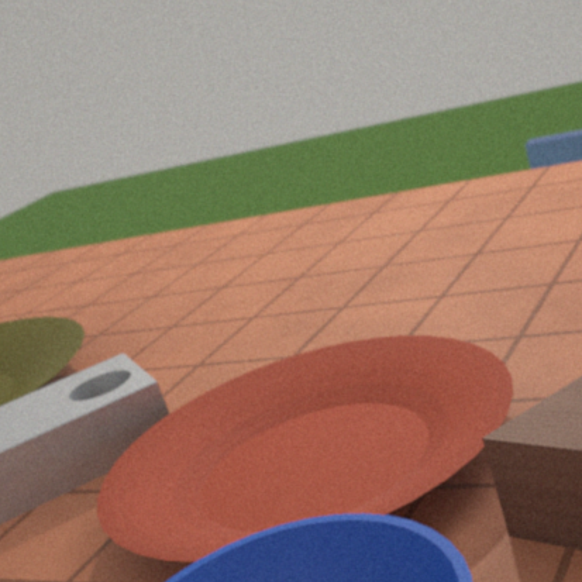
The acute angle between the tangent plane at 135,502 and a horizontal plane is 21°.
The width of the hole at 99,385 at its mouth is 0.03 m.
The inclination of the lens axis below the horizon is 17°.
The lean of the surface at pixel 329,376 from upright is 69°.
